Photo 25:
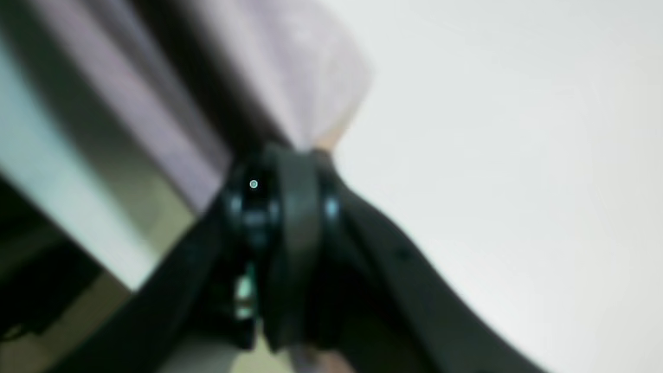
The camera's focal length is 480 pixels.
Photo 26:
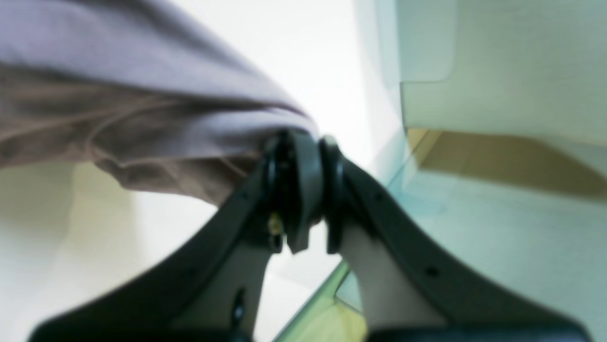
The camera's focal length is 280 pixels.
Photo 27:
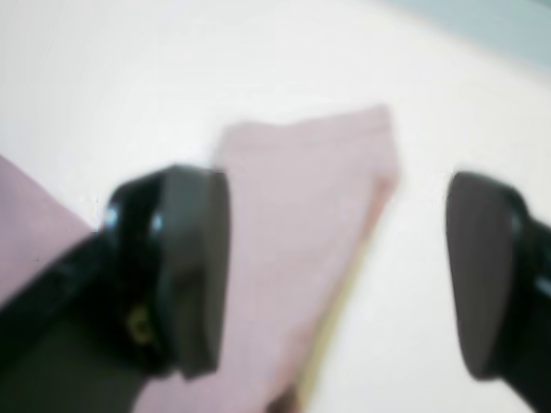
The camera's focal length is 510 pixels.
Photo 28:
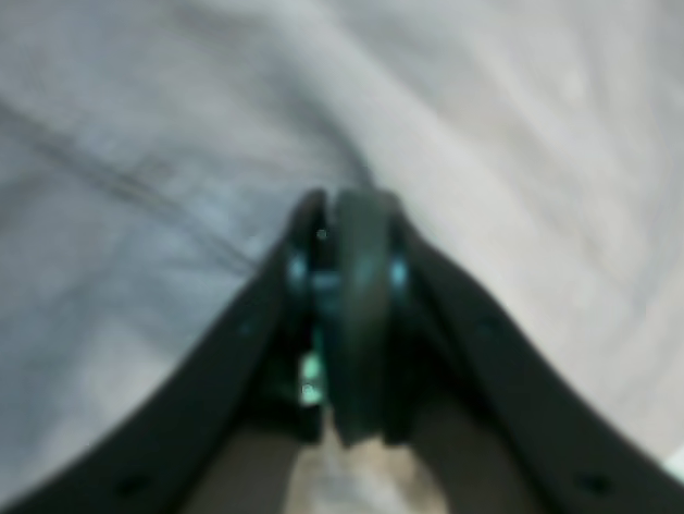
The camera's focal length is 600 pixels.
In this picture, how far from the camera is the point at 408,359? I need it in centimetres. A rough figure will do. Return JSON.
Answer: {"estimate_cm": 10}
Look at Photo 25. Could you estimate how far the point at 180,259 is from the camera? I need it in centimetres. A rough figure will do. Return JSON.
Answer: {"estimate_cm": 8}
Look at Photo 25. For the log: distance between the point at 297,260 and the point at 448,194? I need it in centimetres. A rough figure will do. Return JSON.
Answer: {"estimate_cm": 10}
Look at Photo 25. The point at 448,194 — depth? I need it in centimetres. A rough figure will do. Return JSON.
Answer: {"estimate_cm": 18}
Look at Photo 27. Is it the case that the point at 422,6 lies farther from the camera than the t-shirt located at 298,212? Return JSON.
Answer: {"estimate": true}
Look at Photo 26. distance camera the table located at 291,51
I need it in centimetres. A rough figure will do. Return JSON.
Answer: {"estimate_cm": 35}
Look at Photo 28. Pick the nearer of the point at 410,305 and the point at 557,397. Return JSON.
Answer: {"estimate": "point at 557,397"}
